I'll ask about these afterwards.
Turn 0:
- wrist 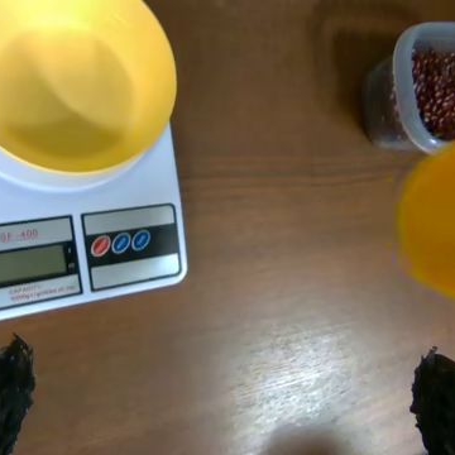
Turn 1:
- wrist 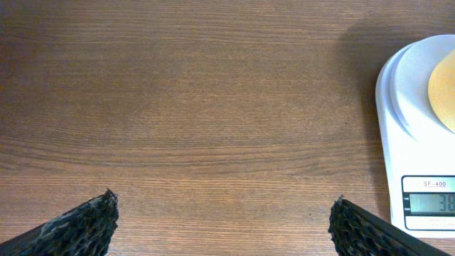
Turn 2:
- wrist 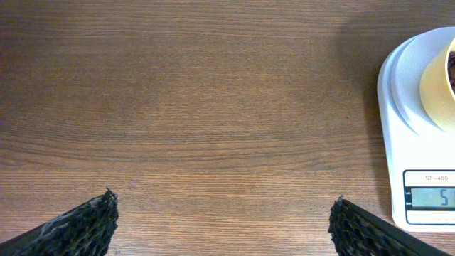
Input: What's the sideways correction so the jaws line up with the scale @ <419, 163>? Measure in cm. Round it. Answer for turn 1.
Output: That's 20 cm to the right.
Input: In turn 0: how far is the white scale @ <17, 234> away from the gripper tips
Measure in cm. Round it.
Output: About 22 cm.
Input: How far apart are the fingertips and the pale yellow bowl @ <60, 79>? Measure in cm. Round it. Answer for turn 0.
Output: My estimate: 24 cm.
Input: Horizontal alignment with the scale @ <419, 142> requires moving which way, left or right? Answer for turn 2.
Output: Hmm, right.
